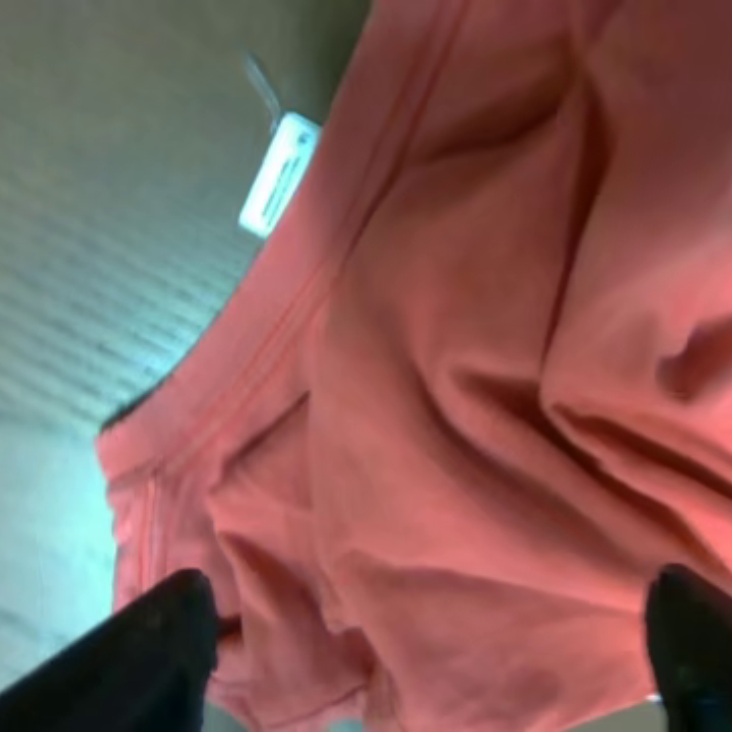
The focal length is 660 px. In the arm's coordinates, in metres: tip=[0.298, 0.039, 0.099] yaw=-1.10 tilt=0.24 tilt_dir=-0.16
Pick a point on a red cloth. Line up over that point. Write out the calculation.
Red cloth: at (582, 358)
Spot straight below the gripper: (380, 397)
Offset right in the image ≈ 0.057 m
Offset up in the image ≈ 0.011 m
Image right, in the arm's axes = (cos(yaw), sin(yaw)) = (cos(-1.10), sin(-1.10)) = (0.454, -0.891)
Image up, in the arm's axes = (-sin(yaw), cos(yaw)) = (0.891, 0.454)
Move = offset right * image right + offset up * image up = 0.057 * (0.454, -0.891) + 0.011 * (0.891, 0.454) = (0.036, -0.046) m
Goal = tip + move = (0.298, 0.039) + (0.036, -0.046) = (0.334, -0.007) m
Length of the move = sqrt(0.036^2 + (-0.046)^2) = 0.058 m
Lined up before moving (within 0.02 m)? 0.058 >= 0.02, so no
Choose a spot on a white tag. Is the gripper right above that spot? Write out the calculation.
White tag: at (293, 143)
Spot straight below the gripper: (380, 397)
Offset right in the image ≈ -0.022 m
Offset up in the image ≈ 0.069 m
Image right, in the arm's axes = (cos(yaw), sin(yaw)) = (cos(-1.10), sin(-1.10)) = (0.454, -0.891)
Image up, in the arm's axes = (-sin(yaw), cos(yaw)) = (0.891, 0.454)
Move = offset right * image right + offset up * image up = -0.022 * (0.454, -0.891) + 0.069 * (0.891, 0.454) = (0.051, 0.051) m
Goal = tip + move = (0.298, 0.039) + (0.051, 0.051) = (0.349, 0.090) m
Length of the move = sqrt(0.051^2 + 0.051^2) = 0.072 m
Lined up (within 0.02 m)? 0.072 >= 0.02, so no
